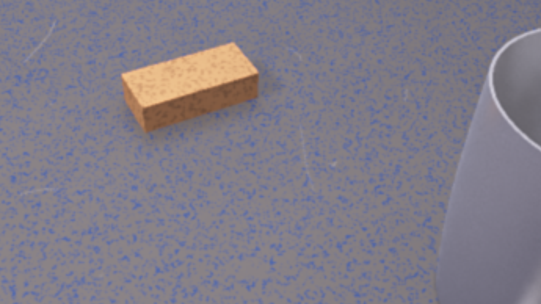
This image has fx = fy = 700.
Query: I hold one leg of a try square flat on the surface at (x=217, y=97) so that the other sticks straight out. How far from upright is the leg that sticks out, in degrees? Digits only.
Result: 90
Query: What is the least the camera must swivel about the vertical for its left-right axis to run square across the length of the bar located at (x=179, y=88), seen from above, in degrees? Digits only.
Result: 58
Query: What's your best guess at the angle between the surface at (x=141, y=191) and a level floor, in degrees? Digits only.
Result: 0
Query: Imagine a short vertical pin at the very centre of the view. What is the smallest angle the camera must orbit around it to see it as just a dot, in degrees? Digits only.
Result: 46
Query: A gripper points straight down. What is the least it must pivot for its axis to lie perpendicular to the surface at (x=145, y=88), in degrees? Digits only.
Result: 0
